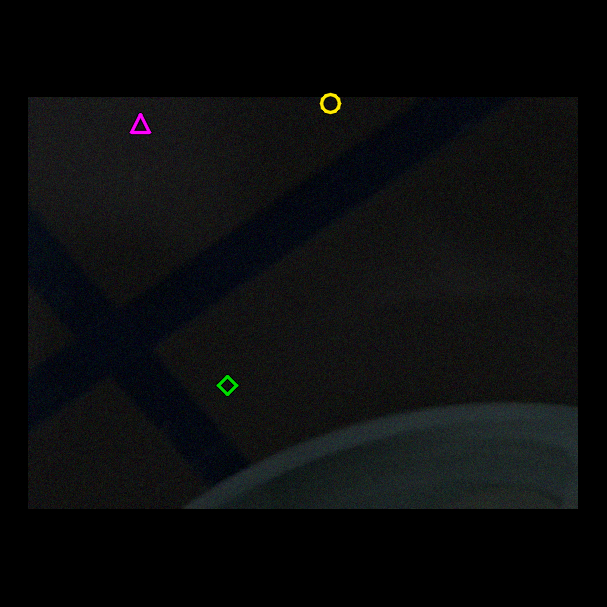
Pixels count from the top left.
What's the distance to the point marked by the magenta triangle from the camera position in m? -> The distance from the camera to the point marked by the magenta triangle is 0.149 meters.
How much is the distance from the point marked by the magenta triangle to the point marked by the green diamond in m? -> distance from the point marked by the magenta triangle to the point marked by the green diamond is roughly 0.053 meters
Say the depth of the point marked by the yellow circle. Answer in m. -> From where the picture was taken, the point marked by the yellow circle is about 0.151 meters away.
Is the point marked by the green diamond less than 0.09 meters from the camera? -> nope
